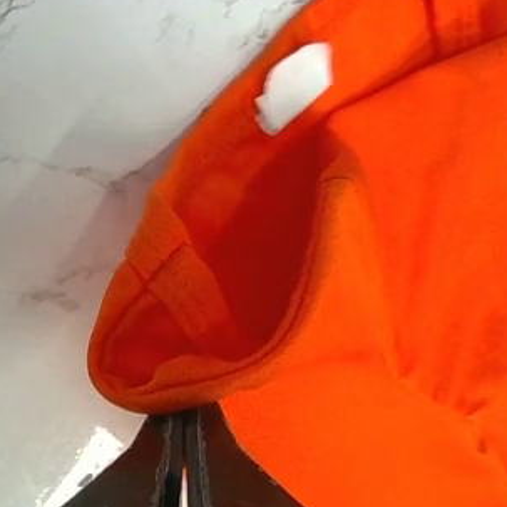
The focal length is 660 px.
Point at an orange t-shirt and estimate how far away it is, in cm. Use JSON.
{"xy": [484, 260], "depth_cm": 24.4}
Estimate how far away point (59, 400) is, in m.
0.182
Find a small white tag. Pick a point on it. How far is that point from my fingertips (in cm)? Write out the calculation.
Where the fingertips would meet: at (184, 410), depth ≈ 14.9 cm
Small white tag: at (295, 86), depth ≈ 19.1 cm
Forward = object depth − fingertip depth = 19.1 − 14.9 = 4.2 cm
Right of the fingertips ≈ 3.2 cm
Down from the fingertips ≈ -9.0 cm
Straight-line distance = √(forward² + right² + down²) = √(4.2² + 3.2² + (-9.0)²) = 10.4 cm
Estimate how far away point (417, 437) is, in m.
0.253
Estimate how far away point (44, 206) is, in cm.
16.4
